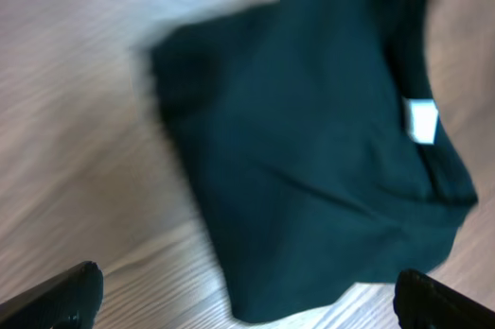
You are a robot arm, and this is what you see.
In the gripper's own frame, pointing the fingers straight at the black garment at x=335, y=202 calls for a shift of 7.6 centimetres right and 7.5 centimetres down.
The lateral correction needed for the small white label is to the right.
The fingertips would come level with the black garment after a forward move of 16.5 centimetres.
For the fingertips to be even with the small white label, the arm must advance 20.2 centimetres.
